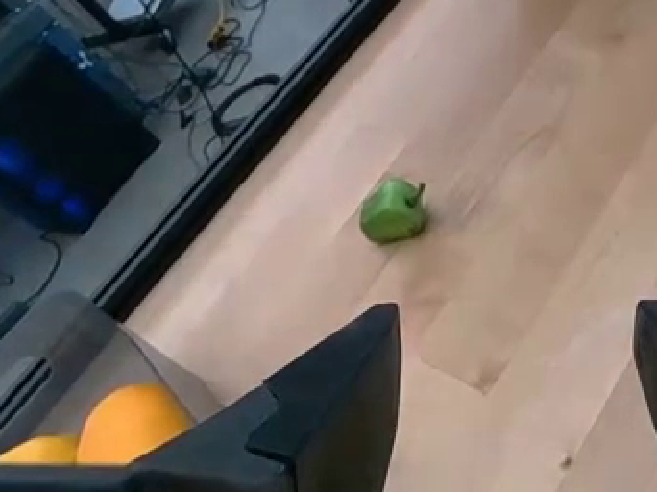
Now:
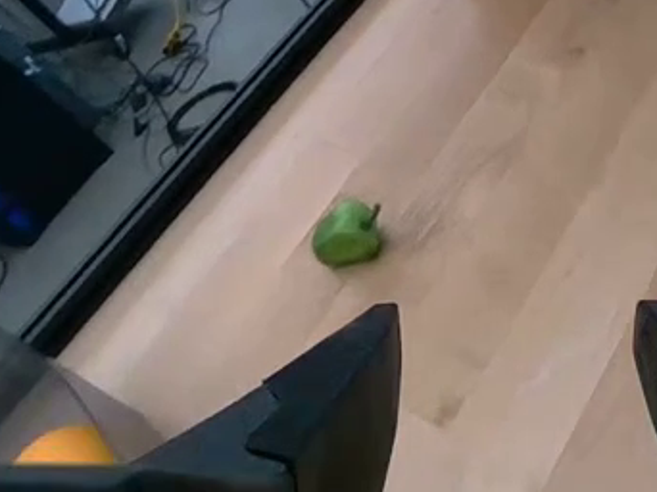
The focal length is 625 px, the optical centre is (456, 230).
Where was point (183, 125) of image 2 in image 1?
[227, 117]
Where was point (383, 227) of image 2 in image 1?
[428, 205]
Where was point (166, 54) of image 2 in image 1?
[211, 48]
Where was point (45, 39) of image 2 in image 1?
[97, 34]
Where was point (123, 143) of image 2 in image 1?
[170, 134]
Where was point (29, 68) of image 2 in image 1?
[83, 62]
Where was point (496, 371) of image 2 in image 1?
[535, 341]
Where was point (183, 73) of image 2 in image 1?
[227, 67]
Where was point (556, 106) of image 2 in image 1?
[596, 90]
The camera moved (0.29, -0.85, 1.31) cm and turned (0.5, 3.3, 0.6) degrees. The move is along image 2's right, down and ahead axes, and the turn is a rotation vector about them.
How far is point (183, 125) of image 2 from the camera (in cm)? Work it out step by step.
Same point in image 1: (227, 117)
Lens distortion: small
Without the rotation = (227, 117) rotated by (-0.5, -3.3, -0.6) degrees = (184, 123)
Parallax in y = 123 - 125 = -2 px, too small to triangulate
Depth ≈ 221.1 cm
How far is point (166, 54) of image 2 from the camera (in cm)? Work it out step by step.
Same point in image 1: (211, 48)
Lens distortion: small
Without the rotation = (211, 48) rotated by (-0.5, -3.3, -0.6) degrees = (167, 52)
Parallax in y = 52 - 54 = -2 px, too small to triangulate
Depth ≈ 259.7 cm
